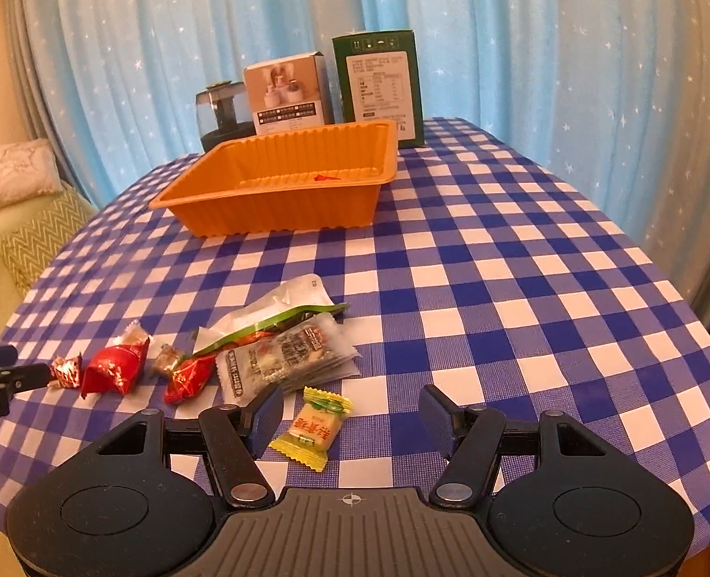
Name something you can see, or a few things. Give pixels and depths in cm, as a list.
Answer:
- red packet [116,365]: 20.4 cm
- grey packet [287,358]: 20.2 cm
- white-and-pink box [289,94]: 55.3 cm
- orange tray [221,218]: 35.7 cm
- green box [383,87]: 48.2 cm
- dark jar [221,113]: 62.3 cm

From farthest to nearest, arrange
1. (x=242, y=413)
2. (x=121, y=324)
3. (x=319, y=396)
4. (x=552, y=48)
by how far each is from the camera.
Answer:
(x=552, y=48)
(x=121, y=324)
(x=319, y=396)
(x=242, y=413)

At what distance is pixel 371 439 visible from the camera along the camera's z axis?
17.5 centimetres

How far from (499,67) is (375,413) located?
0.87 metres

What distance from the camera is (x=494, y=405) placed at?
0.590 feet

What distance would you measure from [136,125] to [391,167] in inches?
43.90

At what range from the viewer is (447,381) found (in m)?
0.20

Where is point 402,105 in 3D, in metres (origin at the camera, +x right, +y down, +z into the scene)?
(0.075, -0.292, 0.501)

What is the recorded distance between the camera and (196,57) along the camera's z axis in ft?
2.57

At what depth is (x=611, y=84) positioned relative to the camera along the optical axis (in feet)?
1.83

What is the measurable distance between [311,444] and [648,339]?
0.806 ft

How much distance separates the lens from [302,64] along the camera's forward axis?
0.52 meters

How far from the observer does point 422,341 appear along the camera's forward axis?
0.23m

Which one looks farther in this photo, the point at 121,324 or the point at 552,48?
the point at 552,48

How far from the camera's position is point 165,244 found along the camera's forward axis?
39.7cm

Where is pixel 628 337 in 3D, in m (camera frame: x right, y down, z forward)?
(0.200, 0.032, 0.196)

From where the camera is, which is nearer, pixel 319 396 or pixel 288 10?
pixel 319 396

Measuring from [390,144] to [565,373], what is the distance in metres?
0.29
